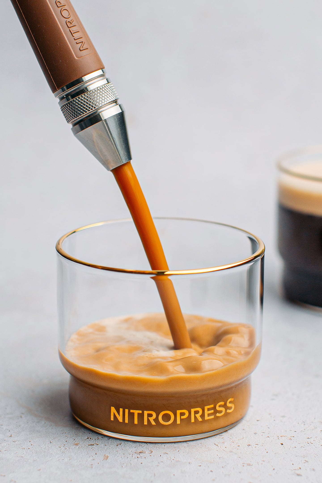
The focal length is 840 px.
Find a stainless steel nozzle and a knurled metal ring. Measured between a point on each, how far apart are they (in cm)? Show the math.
Stainless steel nozzle: pixel (97, 118), depth ≈ 31.6 cm
Knurled metal ring: pixel (89, 102), depth ≈ 31.5 cm
Gap across the image ≈ 0.7 cm
Depth gap = 31.6 - 31.5 = 0.1 cm
Distance = √(gap across the image² + depth gap²) = √(0.7² + 0.1²) = 0.7 cm
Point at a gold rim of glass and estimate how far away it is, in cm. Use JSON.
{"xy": [166, 273], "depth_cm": 30.4}
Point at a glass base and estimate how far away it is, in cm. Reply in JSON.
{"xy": [158, 439], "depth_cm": 32.3}
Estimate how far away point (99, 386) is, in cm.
31.6
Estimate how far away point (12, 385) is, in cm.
37.6
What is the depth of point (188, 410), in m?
0.318
